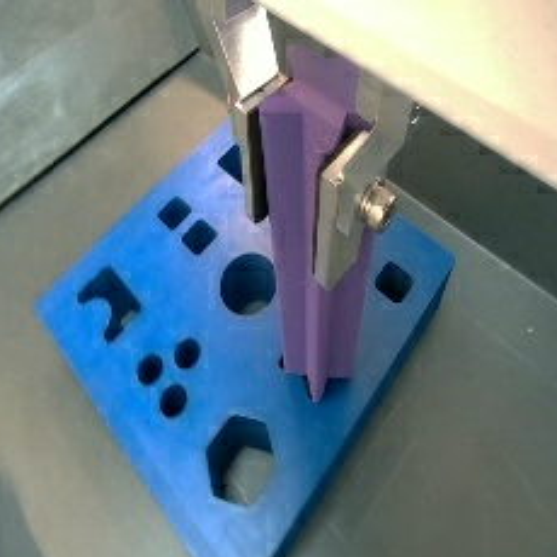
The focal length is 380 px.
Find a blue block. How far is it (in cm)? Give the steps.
Position in the image: (163, 325)
Edge pixels: (76, 265), (354, 438)
Size in the image = √((354 − 76)² + (438 − 265)²) = 327 px
True size ≈ 23.4 cm
Depth = focal length × true size ÷ size in the image = 380 × 23.4 ÷ 327 = 27.2 cm
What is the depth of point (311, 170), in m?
0.129
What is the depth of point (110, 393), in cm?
25.2
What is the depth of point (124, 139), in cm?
44.4
